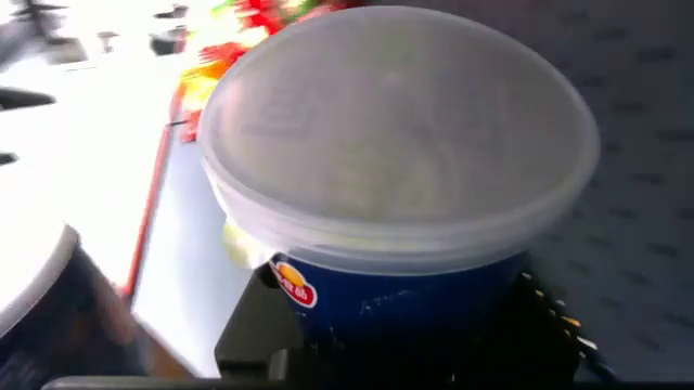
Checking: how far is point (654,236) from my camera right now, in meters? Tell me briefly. Roughly 0.178 meters from the viewpoint.
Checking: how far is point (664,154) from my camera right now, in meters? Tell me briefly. Roughly 0.170 meters from the viewpoint.
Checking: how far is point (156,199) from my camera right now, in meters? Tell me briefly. Roughly 0.405 meters from the viewpoint.
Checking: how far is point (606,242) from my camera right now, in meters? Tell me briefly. Roughly 0.205 meters from the viewpoint.
